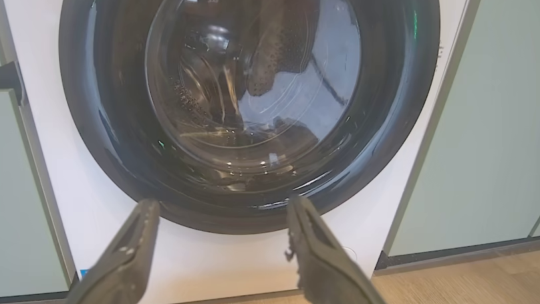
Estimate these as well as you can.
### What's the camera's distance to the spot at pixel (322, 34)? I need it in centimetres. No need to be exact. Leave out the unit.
47

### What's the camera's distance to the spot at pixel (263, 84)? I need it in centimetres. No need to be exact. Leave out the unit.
48

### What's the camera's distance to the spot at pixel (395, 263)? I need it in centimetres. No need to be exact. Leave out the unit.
77

